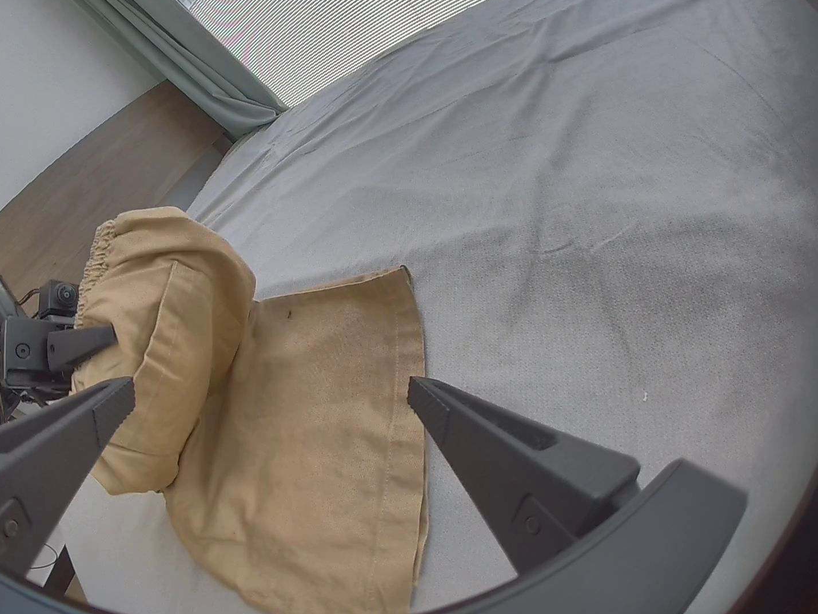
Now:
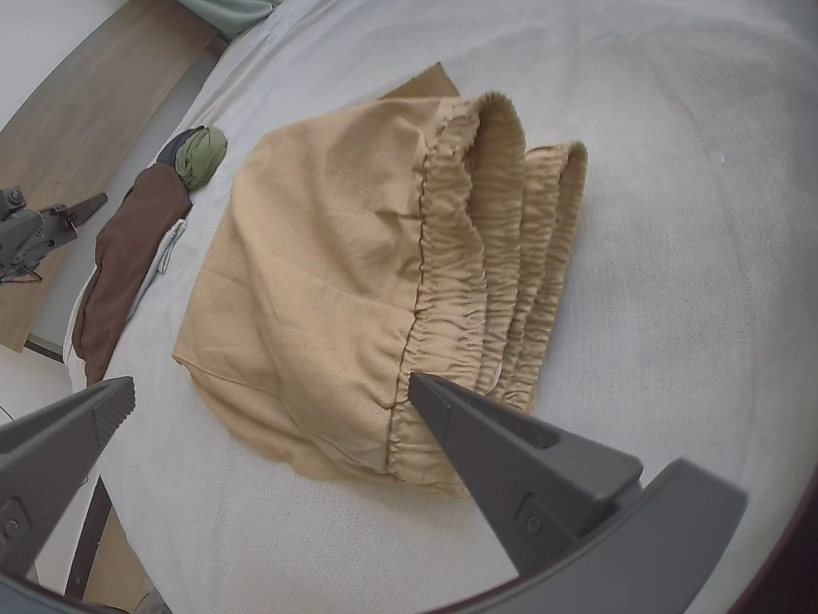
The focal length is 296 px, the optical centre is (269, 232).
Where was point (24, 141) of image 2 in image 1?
[30, 217]
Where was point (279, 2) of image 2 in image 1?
[283, 110]
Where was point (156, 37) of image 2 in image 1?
[166, 131]
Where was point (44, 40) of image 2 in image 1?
[61, 120]
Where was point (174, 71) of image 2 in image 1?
[180, 166]
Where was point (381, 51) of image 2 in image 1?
[362, 216]
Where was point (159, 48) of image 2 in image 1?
[168, 142]
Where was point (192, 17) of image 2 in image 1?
[202, 114]
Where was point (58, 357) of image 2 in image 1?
hidden
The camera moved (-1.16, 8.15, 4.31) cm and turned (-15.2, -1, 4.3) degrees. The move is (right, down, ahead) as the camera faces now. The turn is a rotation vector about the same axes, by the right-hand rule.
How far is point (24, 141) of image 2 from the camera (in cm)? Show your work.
Match in image 1: (30, 217)
Lens distortion: too large to triangulate
Depth ≈ 74.9 cm
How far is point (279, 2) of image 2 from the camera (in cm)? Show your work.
Match in image 1: (283, 110)
Lens distortion: too large to triangulate
Depth ≈ 103.6 cm
